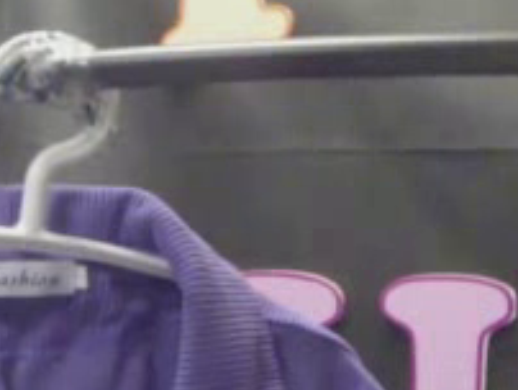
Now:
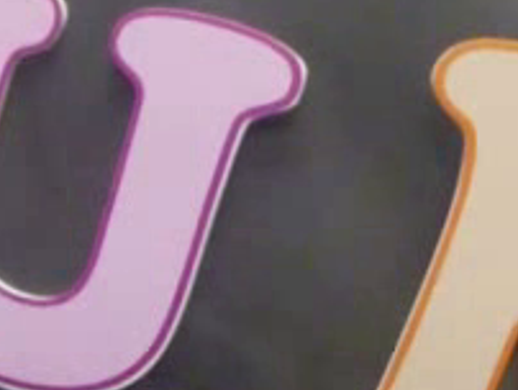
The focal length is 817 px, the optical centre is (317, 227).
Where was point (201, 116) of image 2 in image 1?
[456, 339]
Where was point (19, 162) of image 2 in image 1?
out of view
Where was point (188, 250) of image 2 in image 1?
out of view
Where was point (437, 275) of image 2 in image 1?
out of view
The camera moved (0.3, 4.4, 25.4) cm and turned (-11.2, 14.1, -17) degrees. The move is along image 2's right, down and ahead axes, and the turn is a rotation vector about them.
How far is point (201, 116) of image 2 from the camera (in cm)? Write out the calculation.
Match in image 1: (456, 339)
Lens distortion: too large to triangulate
Depth by eye ≈ 42.6 cm
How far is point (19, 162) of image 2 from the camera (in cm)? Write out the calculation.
Match in image 1: out of view, so can't triangulate
Depth by eye ≈ 43.8 cm
